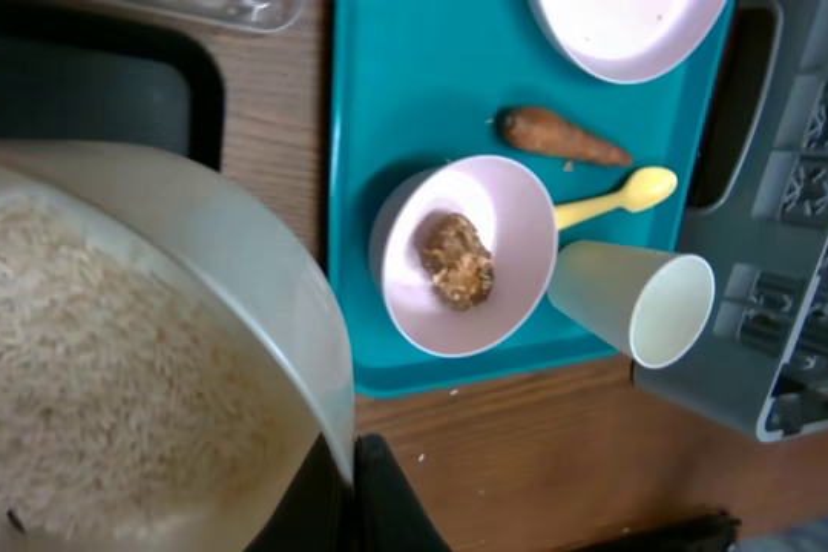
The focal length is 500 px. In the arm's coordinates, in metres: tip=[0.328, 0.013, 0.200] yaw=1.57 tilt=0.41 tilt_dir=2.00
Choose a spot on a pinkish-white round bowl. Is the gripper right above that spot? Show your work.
Pinkish-white round bowl: at (483, 186)
Spot straight below the gripper: (214, 241)
Error right in the image ≈ 0.157 m
Error up in the image ≈ 0.028 m
Image right, in the arm's axes = (cos(yaw), sin(yaw)) = (cos(1.57), sin(1.57)) = (0.001, 1.000)
Image up, in the arm's axes = (-sin(yaw), cos(yaw)) = (-1.000, 0.001)
Move = error right × image right + error up × image up = 0.157 × (0.001, 1.000) + 0.028 × (-1.000, 0.001) = (-0.028, 0.157) m
Target = tip + move = (0.328, 0.013) + (-0.028, 0.157) = (0.300, 0.170) m
Distance to move = √((-0.028)² + 0.157²) = 0.159 m
Lined up (within 0.02 m)? 0.159 ≥ 0.02, so no
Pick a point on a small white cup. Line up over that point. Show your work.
Small white cup: at (634, 292)
Spot straight below the gripper: (214, 241)
Error right in the image ≈ 0.234 m
Error up in the image ≈ -0.032 m
Image right, in the arm's axes = (cos(yaw), sin(yaw)) = (cos(1.57), sin(1.57)) = (0.001, 1.000)
Image up, in the arm's axes = (-sin(yaw), cos(yaw)) = (-1.000, 0.001)
Move = error right × image right + error up × image up = 0.234 × (0.001, 1.000) + (-0.032) × (-1.000, 0.001) = (0.032, 0.234) m
Target = tip + move = (0.328, 0.013) + (0.032, 0.234) = (0.360, 0.247) m
Distance to move = √(0.032² + 0.234²) = 0.236 m
Lined up before moving (within 0.02 m)? 0.236 ≥ 0.02, so no
